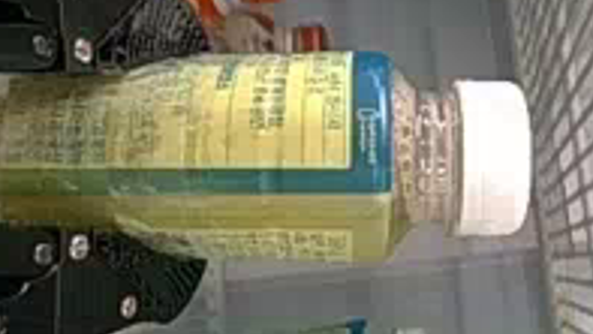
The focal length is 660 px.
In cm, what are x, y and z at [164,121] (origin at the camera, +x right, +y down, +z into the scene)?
(-2.9, -1.0, 15.4)

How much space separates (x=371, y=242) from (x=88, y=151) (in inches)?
2.68

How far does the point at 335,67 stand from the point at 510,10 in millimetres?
445

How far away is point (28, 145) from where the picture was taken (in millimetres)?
166

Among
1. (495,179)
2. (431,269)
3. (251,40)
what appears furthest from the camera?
(431,269)

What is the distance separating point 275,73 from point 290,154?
21 mm

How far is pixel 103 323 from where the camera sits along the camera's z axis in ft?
0.515

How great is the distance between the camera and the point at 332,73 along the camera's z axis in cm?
15.1

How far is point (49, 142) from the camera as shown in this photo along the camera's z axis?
164mm

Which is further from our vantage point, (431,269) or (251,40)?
(431,269)

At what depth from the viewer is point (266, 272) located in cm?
56.8

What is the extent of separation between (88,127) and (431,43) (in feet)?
1.485

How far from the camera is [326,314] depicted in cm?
55.8

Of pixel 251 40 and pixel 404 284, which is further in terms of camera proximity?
pixel 404 284

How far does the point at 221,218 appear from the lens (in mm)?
155

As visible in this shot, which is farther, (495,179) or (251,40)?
(251,40)

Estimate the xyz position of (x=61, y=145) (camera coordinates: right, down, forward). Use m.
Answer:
(-0.053, -0.005, 0.163)

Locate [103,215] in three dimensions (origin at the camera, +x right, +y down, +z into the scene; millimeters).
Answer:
(-44, 11, 164)

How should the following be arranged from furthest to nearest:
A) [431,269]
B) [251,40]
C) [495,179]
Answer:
[431,269] > [251,40] > [495,179]

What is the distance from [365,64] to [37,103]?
0.078 metres

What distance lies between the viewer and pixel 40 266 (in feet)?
0.467

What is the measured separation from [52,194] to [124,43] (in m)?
0.039

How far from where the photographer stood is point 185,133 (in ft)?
0.499
